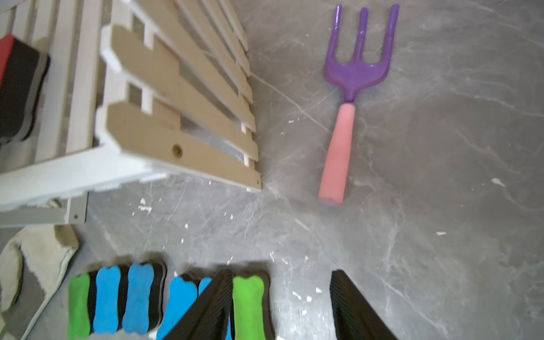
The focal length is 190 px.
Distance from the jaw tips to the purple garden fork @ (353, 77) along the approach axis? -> ~17.9cm
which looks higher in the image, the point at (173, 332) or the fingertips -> the fingertips
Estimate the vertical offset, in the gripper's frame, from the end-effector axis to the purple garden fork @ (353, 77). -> up by 8.0cm
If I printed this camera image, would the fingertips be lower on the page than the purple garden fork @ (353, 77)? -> yes
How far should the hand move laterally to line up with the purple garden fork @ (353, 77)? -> right by 8.5cm
